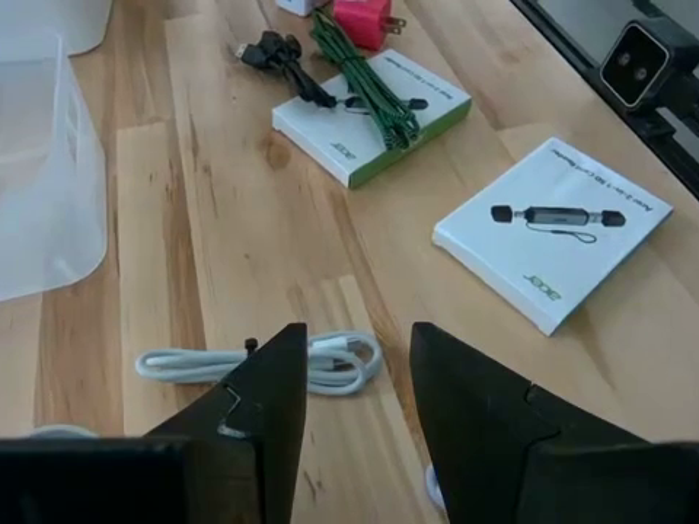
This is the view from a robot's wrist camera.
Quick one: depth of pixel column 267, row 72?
Roughly 383 millimetres.
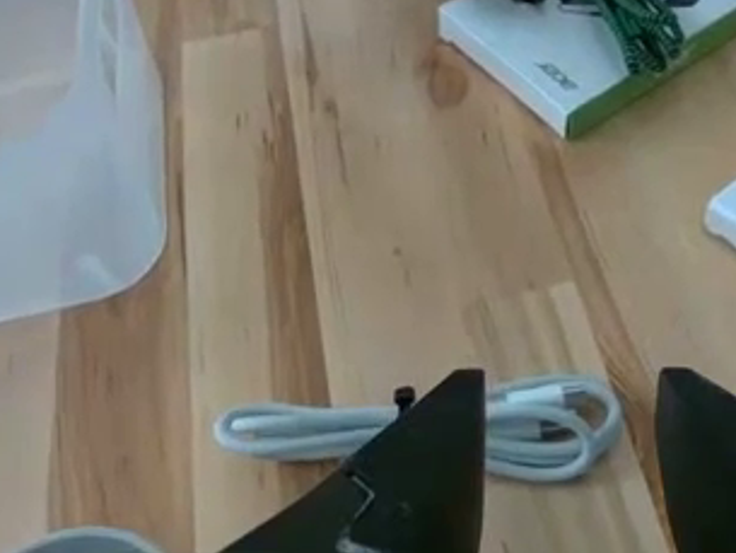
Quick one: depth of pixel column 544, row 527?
Roughly 221 millimetres.
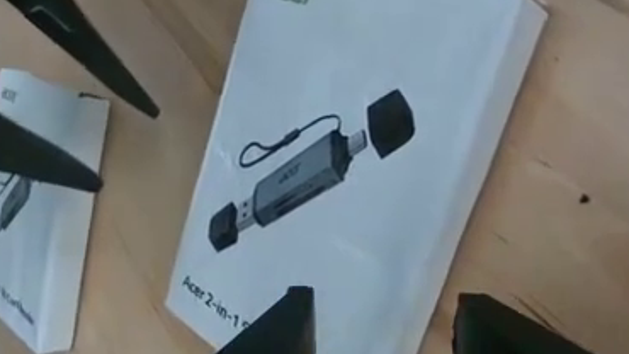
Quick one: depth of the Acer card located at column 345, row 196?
Roughly 133 millimetres.
